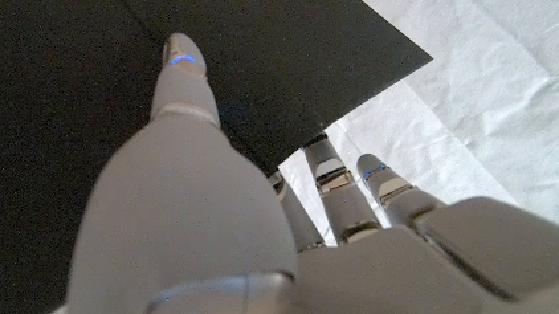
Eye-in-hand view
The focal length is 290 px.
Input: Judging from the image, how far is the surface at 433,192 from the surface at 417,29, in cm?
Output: approximately 22.7 cm
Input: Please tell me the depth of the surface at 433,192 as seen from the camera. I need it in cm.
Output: approximately 50.0 cm
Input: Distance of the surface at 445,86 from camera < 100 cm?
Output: yes
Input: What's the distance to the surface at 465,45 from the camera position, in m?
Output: approximately 0.457 m
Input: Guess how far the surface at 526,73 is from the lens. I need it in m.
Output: approximately 0.436 m
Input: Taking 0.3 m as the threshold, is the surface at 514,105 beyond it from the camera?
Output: yes
